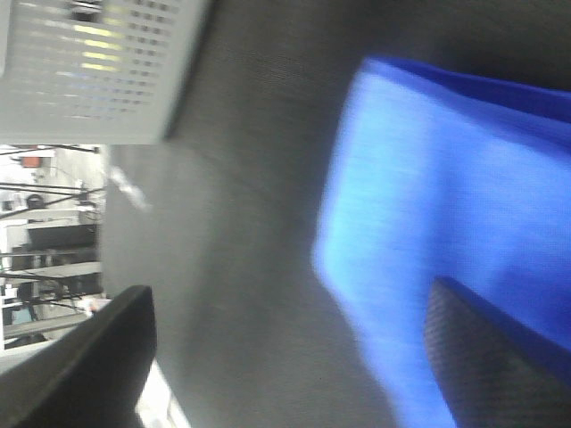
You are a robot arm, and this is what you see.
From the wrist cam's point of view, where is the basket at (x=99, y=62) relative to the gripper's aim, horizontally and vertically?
Left by 135mm, then up by 47mm.
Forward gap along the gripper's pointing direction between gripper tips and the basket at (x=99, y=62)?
255mm.
